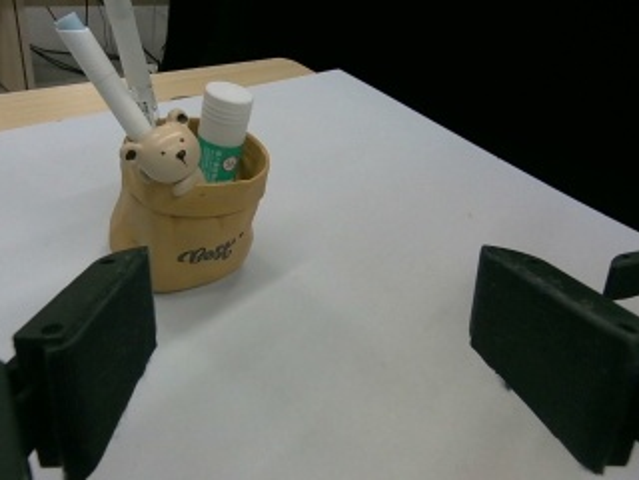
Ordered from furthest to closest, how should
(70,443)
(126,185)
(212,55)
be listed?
1. (212,55)
2. (126,185)
3. (70,443)

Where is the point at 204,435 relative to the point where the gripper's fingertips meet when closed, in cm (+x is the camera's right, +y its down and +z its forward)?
(-5.2, 8.2, 8.0)

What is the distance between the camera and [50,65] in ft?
5.748

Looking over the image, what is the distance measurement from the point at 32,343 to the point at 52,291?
19.6 cm

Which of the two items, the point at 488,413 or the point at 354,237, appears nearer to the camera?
the point at 488,413

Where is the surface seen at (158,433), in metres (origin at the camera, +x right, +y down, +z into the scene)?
(-0.072, 0.087, 0.188)

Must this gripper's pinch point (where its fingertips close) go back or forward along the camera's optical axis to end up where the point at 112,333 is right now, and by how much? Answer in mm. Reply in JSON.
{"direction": "back", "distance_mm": 40}

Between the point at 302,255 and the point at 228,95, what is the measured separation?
128mm

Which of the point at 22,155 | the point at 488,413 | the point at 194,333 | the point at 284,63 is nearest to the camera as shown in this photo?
the point at 194,333

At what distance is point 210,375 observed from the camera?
217mm

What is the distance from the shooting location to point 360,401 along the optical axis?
0.234 metres

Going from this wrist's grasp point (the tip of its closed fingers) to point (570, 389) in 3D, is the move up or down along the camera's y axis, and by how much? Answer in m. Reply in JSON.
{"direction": "down", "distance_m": 0.017}

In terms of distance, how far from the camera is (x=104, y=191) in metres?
0.296

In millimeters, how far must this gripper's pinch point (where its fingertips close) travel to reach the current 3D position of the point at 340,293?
179

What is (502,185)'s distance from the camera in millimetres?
483

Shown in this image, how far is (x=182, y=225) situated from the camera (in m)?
0.214

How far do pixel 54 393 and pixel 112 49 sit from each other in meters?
2.283

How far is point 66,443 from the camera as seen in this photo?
2.50 inches

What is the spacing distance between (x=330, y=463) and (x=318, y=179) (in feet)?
0.800

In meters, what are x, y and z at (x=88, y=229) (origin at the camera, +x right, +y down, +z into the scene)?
(-0.148, -0.007, 0.265)

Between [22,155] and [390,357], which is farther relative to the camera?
[22,155]

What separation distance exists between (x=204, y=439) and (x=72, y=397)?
0.487 feet

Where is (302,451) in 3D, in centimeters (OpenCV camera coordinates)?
(-0.8, 9.9, 20.4)

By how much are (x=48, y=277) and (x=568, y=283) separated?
0.807 feet

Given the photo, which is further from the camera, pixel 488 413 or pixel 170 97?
pixel 170 97

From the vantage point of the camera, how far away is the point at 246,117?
0.737 feet

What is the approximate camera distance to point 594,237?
45.4 centimetres
